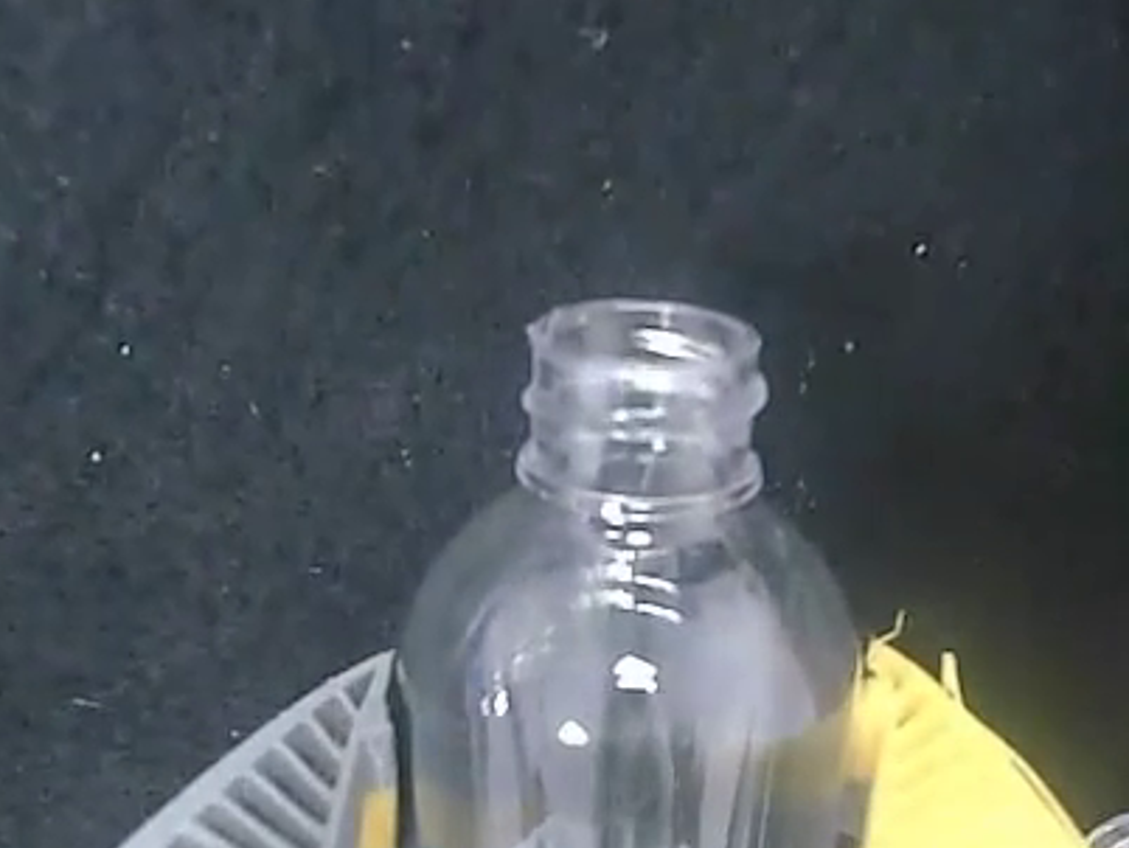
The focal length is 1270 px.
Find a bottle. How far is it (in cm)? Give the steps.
Position in the image: (633, 655)
Edges: (405, 755), (843, 755)
Apparent size = 843 - 405 = 438 px
Actual size ≈ 4.0 cm
Depth = focal length · actual size / apparent size = 1270 · 4.0 / 438 = 11.6 cm
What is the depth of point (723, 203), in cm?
13.5
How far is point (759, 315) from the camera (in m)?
0.139
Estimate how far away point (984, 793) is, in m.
0.106
